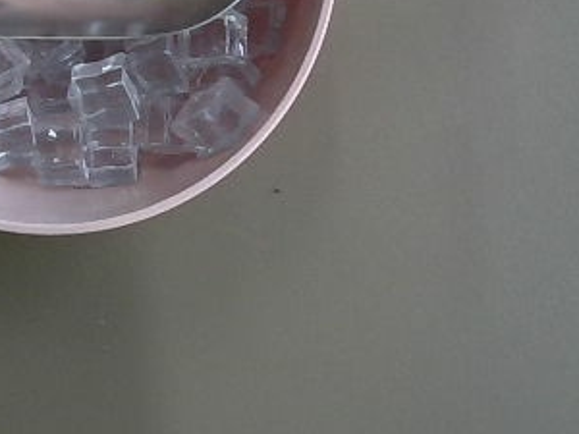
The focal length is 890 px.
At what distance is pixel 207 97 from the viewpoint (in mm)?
337

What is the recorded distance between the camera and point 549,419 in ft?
1.356

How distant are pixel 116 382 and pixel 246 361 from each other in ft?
0.195

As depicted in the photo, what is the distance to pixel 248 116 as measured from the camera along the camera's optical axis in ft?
1.089

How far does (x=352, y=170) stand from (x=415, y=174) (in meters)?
0.029

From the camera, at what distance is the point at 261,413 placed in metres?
0.408

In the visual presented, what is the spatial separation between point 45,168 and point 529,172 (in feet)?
0.698

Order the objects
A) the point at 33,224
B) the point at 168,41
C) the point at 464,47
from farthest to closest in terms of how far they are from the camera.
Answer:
the point at 464,47
the point at 168,41
the point at 33,224

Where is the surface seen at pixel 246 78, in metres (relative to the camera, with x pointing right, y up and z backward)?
(-0.017, 0.053, -0.340)

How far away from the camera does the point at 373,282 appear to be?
408 millimetres

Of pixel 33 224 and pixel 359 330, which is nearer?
pixel 33 224

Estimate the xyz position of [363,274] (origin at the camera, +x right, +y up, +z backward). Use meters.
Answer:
(0.033, -0.026, -0.408)

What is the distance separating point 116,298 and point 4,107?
106 millimetres

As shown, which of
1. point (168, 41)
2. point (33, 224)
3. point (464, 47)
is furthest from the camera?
point (464, 47)

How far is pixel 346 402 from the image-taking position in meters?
0.410

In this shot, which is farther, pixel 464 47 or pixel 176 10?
pixel 464 47

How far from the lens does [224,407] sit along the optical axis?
1.337 feet

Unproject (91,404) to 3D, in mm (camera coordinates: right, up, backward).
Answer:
(-90, -85, -405)

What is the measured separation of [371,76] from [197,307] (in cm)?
13.1

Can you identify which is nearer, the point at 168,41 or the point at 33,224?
the point at 33,224

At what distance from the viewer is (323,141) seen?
404mm

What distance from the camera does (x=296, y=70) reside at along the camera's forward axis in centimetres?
31.2

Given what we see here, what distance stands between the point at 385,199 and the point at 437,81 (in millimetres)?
58
